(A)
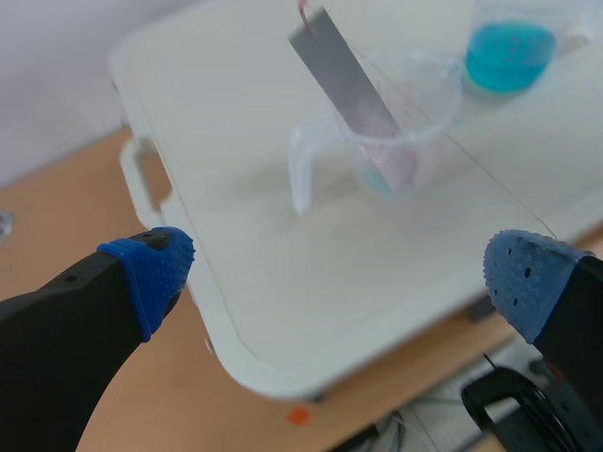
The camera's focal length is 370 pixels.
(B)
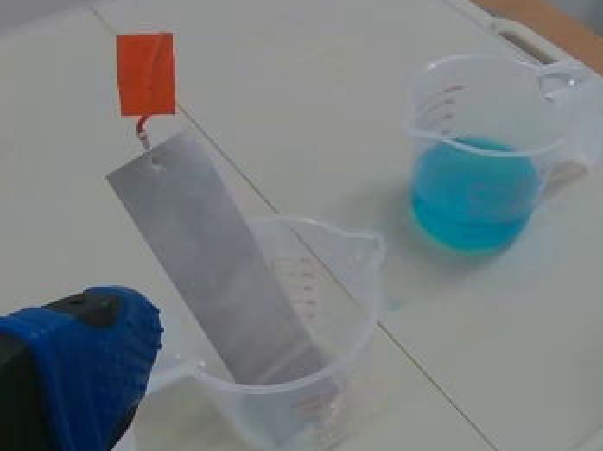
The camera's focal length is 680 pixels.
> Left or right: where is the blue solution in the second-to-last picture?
right
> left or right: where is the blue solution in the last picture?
right
